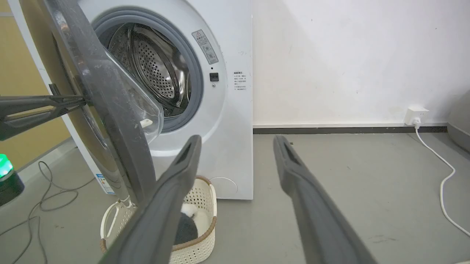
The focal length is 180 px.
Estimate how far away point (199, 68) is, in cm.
45.8
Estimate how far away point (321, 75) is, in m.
0.894
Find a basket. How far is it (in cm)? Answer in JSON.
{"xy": [191, 252], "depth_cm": 44.9}
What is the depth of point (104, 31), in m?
0.435
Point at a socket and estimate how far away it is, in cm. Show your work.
Location: (416, 112)
Edges: (412, 125), (419, 106)
Apparent size = sqrt((419 - 412)^2 + (125 - 106)^2) = 20 px
Physical size: about 10.4 cm
Distance = focal length * physical size / apparent size = 180 * 10.4 / 20 = 93.6 cm
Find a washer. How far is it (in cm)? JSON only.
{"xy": [203, 28], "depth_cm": 40.8}
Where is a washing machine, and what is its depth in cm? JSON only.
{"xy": [175, 42], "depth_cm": 42.7}
